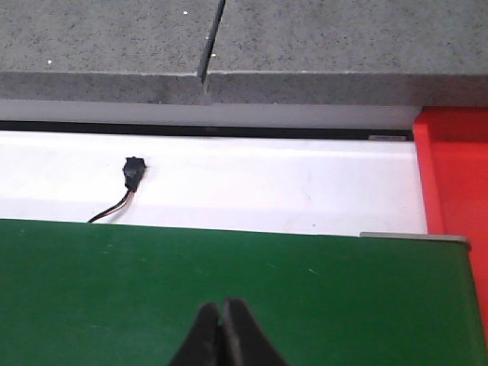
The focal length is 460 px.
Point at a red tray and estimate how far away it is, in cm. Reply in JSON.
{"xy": [467, 146], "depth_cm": 48.4}
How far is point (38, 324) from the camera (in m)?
0.342
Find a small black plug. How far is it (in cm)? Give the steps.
Location: (134, 167)
Edge pixels: (127, 187), (138, 158)
Size in the image = √((138 − 127)² + (187 − 158)²) = 31 px
Actual size ≈ 3.5 cm
Distance = focal length × actual size / size in the image = 460 × 3.5 / 31 = 51.9 cm
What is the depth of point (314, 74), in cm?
44.0
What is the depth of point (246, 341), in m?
0.090
